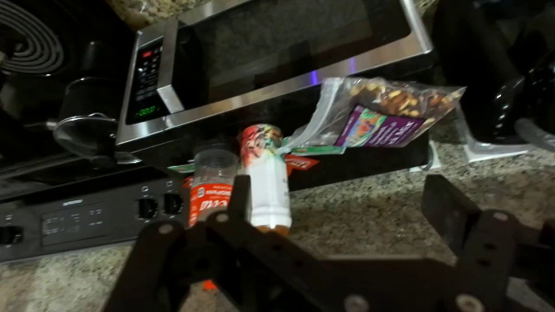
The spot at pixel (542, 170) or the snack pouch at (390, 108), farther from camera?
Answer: the spot at pixel (542, 170)
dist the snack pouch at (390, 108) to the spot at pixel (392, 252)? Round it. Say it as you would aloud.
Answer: forty-two centimetres
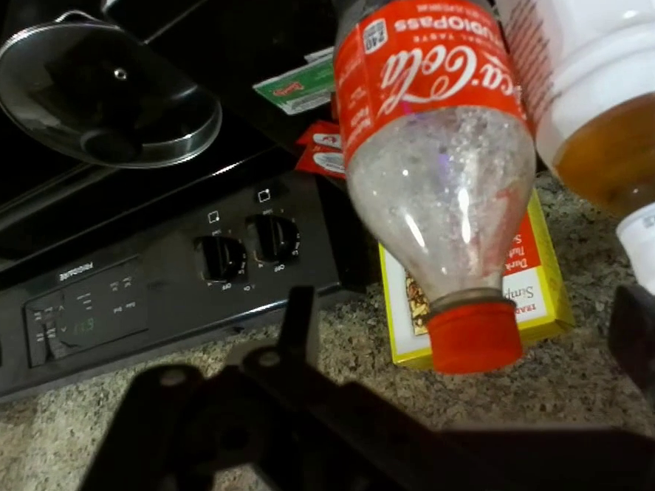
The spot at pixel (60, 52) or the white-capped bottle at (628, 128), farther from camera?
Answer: the spot at pixel (60, 52)
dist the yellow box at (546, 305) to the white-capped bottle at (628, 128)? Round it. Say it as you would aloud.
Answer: twenty-three centimetres
